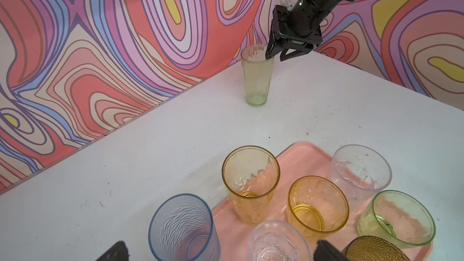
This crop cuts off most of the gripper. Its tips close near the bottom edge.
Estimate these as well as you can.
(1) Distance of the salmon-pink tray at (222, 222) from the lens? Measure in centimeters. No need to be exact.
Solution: 38 centimeters
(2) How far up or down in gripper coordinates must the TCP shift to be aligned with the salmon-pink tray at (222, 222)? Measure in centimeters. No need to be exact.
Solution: down by 21 centimeters
